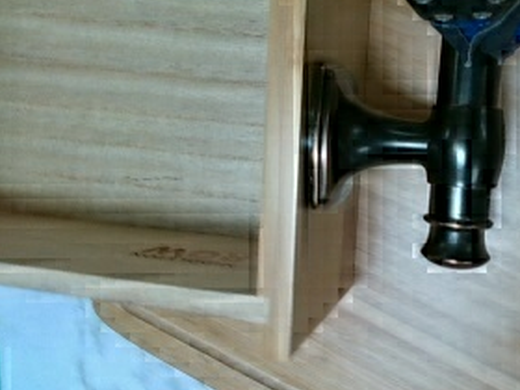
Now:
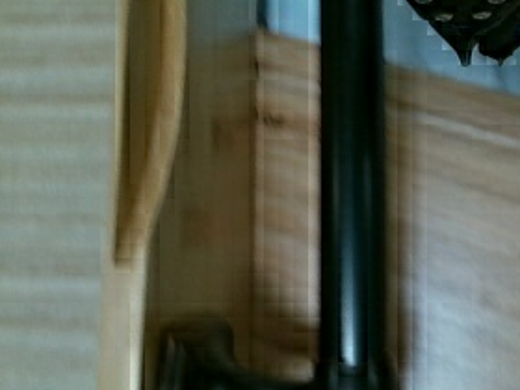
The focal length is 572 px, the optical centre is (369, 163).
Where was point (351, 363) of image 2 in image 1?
[465, 103]
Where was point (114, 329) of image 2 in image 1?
[279, 54]
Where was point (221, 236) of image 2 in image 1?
[350, 5]
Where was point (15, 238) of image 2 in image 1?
[160, 11]
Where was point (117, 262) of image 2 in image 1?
out of view
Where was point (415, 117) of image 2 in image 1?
out of view
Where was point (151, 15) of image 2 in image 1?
out of view
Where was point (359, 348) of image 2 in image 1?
[477, 94]
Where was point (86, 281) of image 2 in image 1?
[223, 50]
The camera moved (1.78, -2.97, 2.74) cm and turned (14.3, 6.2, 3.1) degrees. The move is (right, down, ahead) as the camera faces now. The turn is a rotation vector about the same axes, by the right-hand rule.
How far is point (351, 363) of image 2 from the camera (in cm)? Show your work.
Same point in image 1: (465, 103)
Lens distortion: small
With the camera's turn undone = (465, 103) rotated by (-14.3, -6.2, -3.1) degrees = (403, 243)
Disparity in y = 243 - 363 = -120 px
Pixels from centre = 243 - 163 = 80 px
Depth = (focal length × move down - pixels from centre × move ahead) / disparity = (572 × (-2.97) - 80 × 2.74) / (-120) = (-1698.84 - 219.2) / (-120) = -1918.04 / (-120) = 16.0 cm
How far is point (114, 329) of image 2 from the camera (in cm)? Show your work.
Same point in image 1: (279, 54)
Lens distortion: small
With the camera's turn undone = (279, 54) rotated by (-14.3, -6.2, -3.1) degrees = (214, 204)
Disparity in y = 204 - 329 = -125 px
Pixels from centre = 204 - 163 = 41 px
Depth = (focal length × move down - pixels from centre × move ahead) / disparity = (572 × (-2.97) - 41 × 2.74) / (-125) = (-1698.84 - 112.34) / (-125) = -1811.18 / (-125) = 14.5 cm
